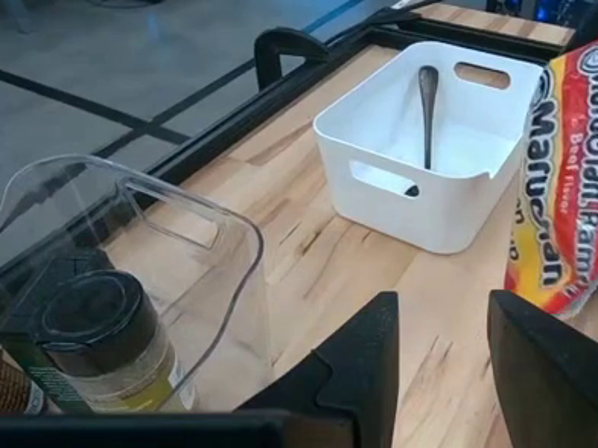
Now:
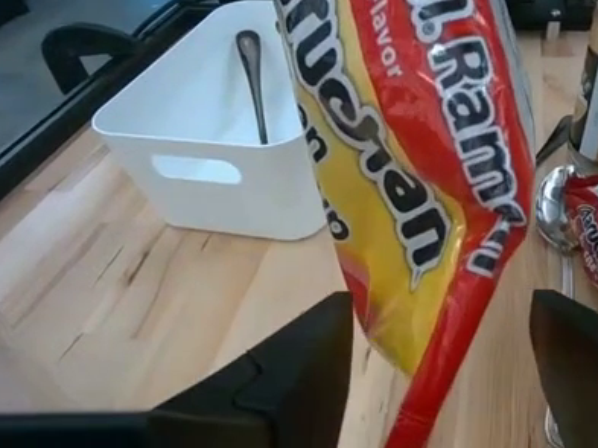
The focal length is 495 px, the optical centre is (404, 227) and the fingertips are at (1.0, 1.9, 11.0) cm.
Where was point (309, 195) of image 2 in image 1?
[461, 222]
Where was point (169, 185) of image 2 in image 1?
[356, 185]
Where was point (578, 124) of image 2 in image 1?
out of view
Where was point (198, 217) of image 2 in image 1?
[369, 216]
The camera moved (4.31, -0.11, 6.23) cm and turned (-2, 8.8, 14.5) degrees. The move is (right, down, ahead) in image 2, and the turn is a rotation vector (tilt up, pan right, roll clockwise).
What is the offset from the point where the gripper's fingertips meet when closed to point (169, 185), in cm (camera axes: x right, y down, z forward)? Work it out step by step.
Match in image 1: (356, 185)
Lens distortion: small
With the camera's turn undone = (356, 185) rotated by (2, -8.8, -14.5) degrees = (266, 190)
Parallax in x = 266 - 169 = 97 px
Pixels from centre = 266 - 404 = -138 px
Depth = (focal length × move right - pixels from centre × move ahead) / parallax = (495 × 4.31 - (-138) × 6.23) / 97 = (2133.45 - (-859.74)) / 97 = 2993.19 / 97 = 30.9 cm
Right of the camera ≈ -14.8 cm
Down from the camera ≈ -2.6 cm
Offset = (right, down, depth) - fingertips = (-14.8, -2.6, 30.9) - (1.0, 1.9, 11.0) = (-15.8, -4.5, 19.9) cm
Between the fingers? no
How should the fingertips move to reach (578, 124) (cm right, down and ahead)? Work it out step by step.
Match in image 1: out of view, so can't triangulate
Estimated depth ≈ 33.6 cm
Right of the camera = (x - centre x) × depth / focal length = (578 - 404) × 33.6 / 495 = 11.8 cm
Down from the camera = (y - centre y) × depth / focal length = (124 - 227) × 33.6 / 495 = -7.0 cm
Offset = (right, down, depth) - fingertips = (11.8, -7.0, 33.6) - (1.0, 1.9, 11.0) = (10.8, -8.9, 22.6) cm
Between the fingers? no
